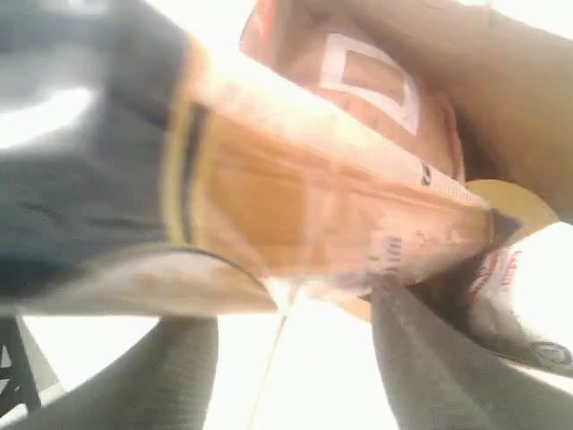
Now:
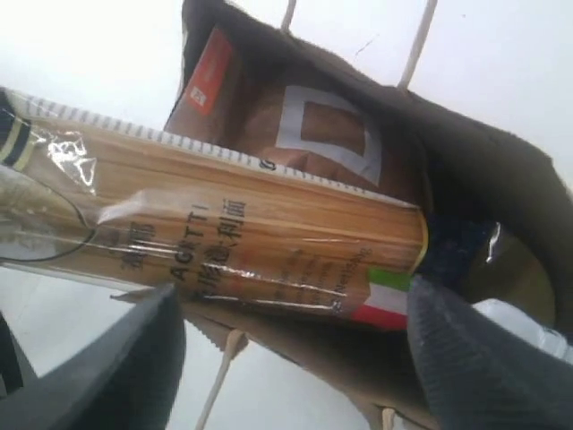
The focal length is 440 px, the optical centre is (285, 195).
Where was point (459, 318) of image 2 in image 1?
on the gripper
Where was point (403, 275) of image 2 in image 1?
moved
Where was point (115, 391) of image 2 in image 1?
on the gripper
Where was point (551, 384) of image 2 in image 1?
on the gripper
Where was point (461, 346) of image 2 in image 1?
on the gripper
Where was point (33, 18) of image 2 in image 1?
out of view
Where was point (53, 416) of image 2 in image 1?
on the gripper
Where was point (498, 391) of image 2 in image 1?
on the gripper
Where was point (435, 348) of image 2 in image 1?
on the gripper
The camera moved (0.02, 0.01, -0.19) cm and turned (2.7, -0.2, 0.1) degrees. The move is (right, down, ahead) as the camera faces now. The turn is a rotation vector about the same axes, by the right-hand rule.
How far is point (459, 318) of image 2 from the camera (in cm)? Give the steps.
In image 1: it moves with the camera, so can't triangulate
Estimated depth ≈ 8.9 cm
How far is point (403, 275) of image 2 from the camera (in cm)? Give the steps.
In image 1: it moved, so can't triangulate
Estimated depth ≈ 16.1 cm
